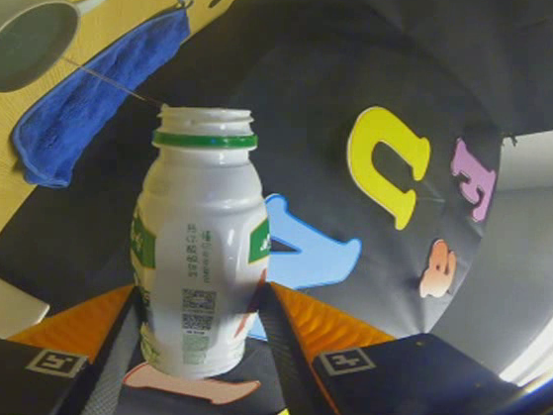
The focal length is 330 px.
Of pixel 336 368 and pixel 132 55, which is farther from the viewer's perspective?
pixel 132 55

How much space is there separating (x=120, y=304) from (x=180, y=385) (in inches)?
18.46

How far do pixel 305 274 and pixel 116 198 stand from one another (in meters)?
0.388

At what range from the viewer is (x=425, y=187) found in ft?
2.845

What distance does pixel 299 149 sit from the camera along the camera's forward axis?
0.722 metres

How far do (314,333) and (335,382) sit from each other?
3.3cm

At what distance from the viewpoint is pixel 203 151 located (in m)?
0.104

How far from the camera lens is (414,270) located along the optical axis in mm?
827

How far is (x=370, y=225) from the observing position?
0.747 meters

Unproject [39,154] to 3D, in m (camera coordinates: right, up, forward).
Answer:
(-0.262, 0.071, 0.291)

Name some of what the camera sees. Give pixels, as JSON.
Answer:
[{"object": "tilted water bottle", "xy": [199, 248]}]

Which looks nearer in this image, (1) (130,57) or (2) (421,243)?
(1) (130,57)

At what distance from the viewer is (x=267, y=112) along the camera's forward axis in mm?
728

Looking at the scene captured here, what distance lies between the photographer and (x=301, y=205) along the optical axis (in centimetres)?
66.8

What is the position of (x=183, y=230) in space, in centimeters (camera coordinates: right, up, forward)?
(-3.1, -0.9, 10.6)

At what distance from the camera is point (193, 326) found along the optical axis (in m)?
0.121

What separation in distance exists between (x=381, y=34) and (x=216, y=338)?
886 millimetres

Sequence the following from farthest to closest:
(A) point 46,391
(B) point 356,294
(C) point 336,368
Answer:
(B) point 356,294, (C) point 336,368, (A) point 46,391
